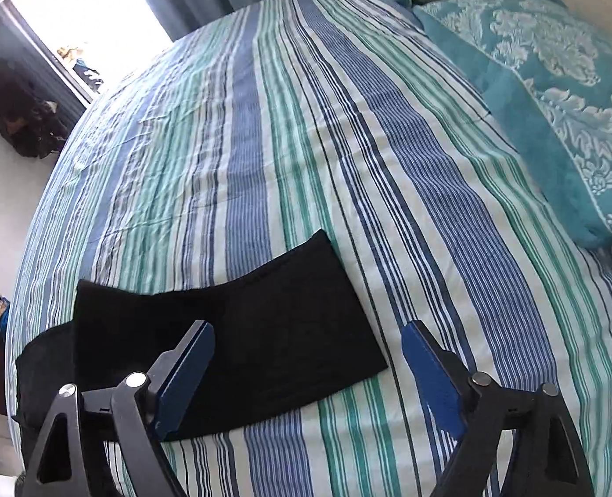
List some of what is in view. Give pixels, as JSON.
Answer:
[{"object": "bright window", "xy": [83, 6]}]

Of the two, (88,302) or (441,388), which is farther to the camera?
(88,302)

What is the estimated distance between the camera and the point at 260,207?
285mm

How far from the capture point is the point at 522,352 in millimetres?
139

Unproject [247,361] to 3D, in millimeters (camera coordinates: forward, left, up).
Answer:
(207, 48, -93)

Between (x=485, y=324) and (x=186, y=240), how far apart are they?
31.2 centimetres

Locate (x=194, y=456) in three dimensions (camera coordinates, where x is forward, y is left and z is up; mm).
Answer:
(177, 102, -190)

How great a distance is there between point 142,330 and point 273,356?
0.120 metres

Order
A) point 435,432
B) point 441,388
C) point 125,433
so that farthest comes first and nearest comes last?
point 435,432 > point 441,388 > point 125,433

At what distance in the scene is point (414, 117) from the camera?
26.6cm

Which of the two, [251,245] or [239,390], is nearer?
[239,390]

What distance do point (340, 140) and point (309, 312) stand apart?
7.61 inches

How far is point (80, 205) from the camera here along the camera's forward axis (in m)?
0.460

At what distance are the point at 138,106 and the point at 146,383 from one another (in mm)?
825

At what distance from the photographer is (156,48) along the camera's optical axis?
5.689 ft

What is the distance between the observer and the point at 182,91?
0.517 m

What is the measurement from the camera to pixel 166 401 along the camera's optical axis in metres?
0.065

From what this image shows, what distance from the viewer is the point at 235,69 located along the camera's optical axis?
1.576ft
